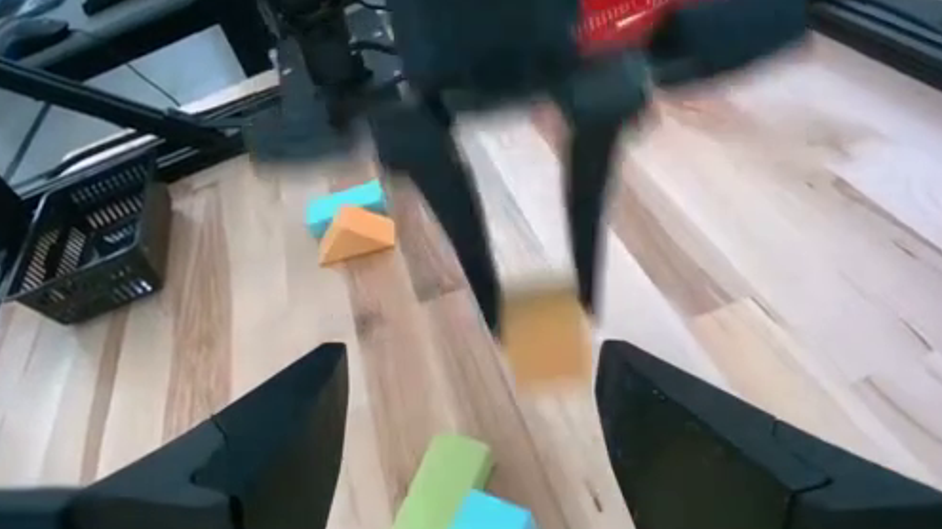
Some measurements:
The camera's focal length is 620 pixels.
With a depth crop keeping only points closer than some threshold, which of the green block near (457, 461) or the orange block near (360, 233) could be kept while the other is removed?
the green block

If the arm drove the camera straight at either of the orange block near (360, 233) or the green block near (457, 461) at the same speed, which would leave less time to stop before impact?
the green block

